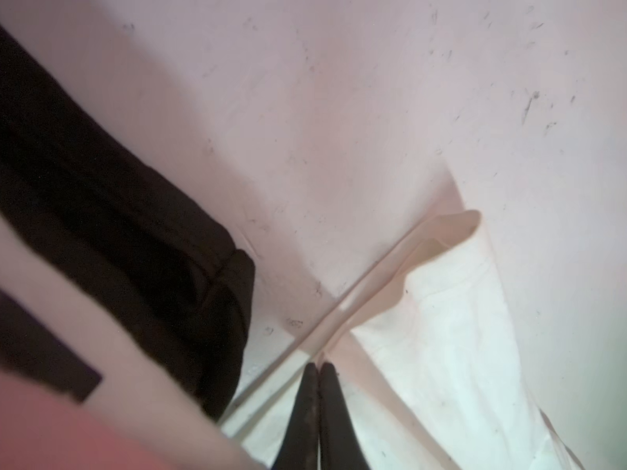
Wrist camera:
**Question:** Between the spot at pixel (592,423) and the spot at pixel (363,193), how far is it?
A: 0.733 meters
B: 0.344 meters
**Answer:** B

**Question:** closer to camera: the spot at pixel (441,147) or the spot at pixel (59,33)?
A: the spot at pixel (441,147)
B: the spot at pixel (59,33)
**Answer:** B

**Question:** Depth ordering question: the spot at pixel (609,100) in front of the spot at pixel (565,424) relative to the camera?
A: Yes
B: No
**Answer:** A

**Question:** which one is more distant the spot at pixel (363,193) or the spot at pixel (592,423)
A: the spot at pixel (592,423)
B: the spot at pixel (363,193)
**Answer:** A

